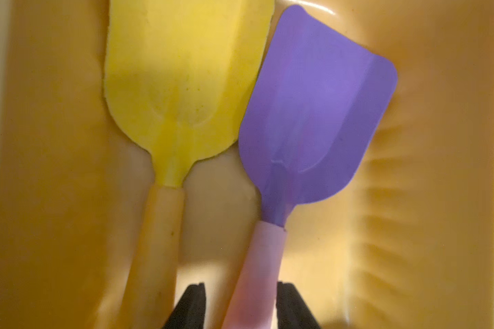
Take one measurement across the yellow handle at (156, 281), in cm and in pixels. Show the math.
True size ≈ 2.0 cm
Edges: (129, 275), (174, 286)
Apparent size = sqrt((174 - 129)^2 + (286 - 275)^2) = 46 px
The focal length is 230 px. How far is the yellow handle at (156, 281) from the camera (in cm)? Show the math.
Depth = focal length * true size / apparent size = 230 * 2.0 / 46 = 10.0 cm
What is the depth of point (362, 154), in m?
0.124
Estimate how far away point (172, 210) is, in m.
0.107
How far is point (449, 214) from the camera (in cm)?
9.6
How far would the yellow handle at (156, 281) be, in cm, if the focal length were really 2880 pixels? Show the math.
Depth = focal length * true size / apparent size = 2880 * 2.0 / 46 = 125.2 cm
